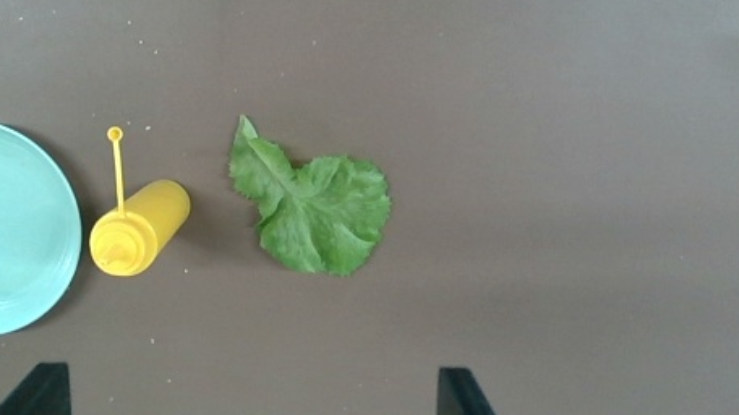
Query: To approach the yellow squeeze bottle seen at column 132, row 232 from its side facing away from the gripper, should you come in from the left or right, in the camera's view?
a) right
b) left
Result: b
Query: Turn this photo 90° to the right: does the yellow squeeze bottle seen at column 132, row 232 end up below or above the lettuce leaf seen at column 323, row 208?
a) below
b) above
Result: b
